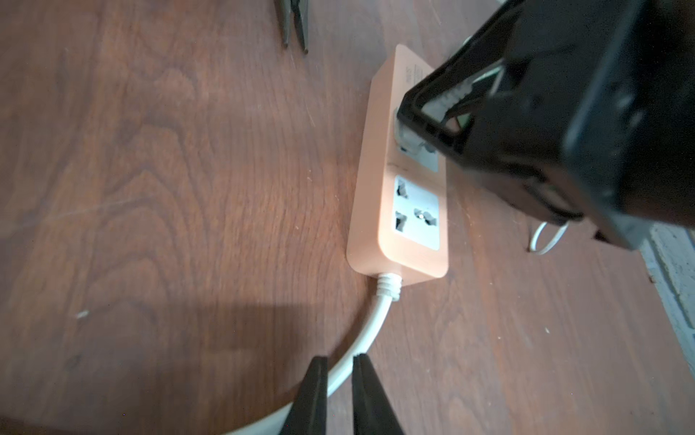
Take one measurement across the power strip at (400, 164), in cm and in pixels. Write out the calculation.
True size ≈ 5.2 cm
Endpoints: (359, 164), (445, 164)
Size in pixels = 445 - 359 = 86 px
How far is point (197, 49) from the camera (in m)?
0.125
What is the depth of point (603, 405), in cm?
23.2
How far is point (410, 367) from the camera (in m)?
0.136
